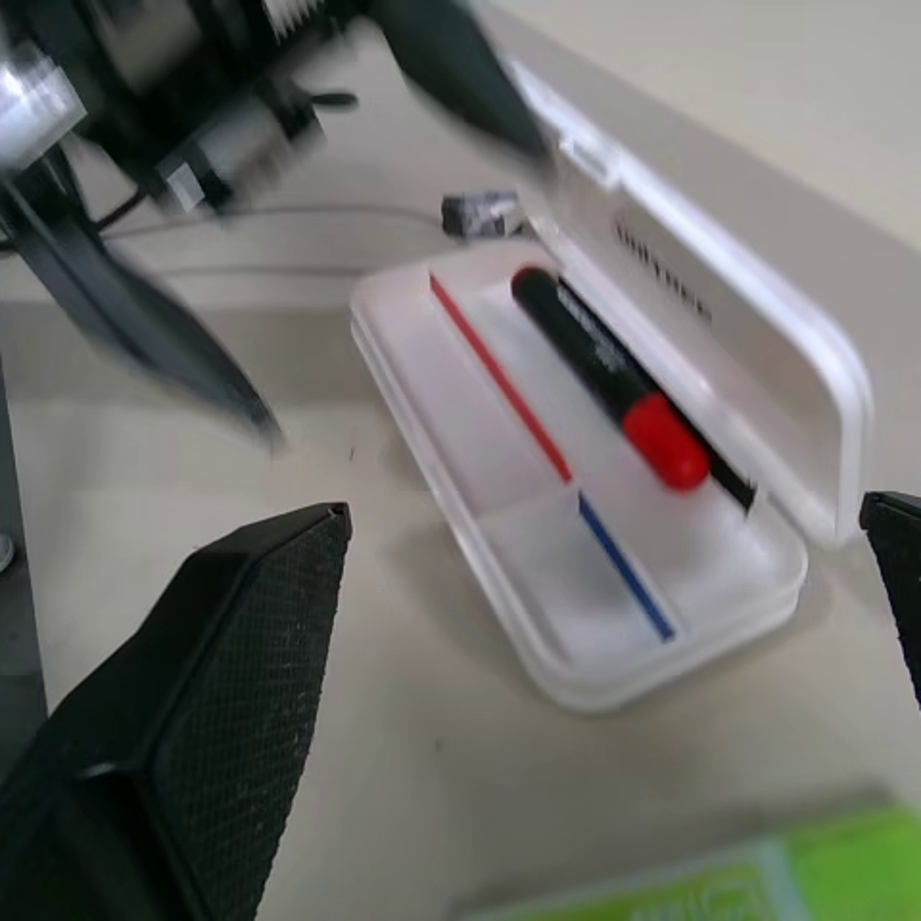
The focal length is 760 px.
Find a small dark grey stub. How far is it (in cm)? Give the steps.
Position in the image: (482, 210)
Endpoints: (443, 220), (523, 211)
Apparent span = √((523 - 443)² + (220 - 211)²) = 81 px
Physical span ≈ 3.7 cm
Depth = focal length × physical span / apparent span = 760 × 3.7 / 81 = 34.7 cm
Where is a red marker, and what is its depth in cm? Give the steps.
Position in the image: (622, 388)
Endpoints: (592, 392), (632, 360)
Apparent span = √((632 - 592)² + (392 - 360)²) = 51 px
Physical span ≈ 1.8 cm
Depth = focal length × physical span / apparent span = 760 × 1.8 / 51 = 26.8 cm
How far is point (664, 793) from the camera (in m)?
0.18
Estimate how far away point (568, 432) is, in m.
0.26
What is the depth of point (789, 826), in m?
0.18
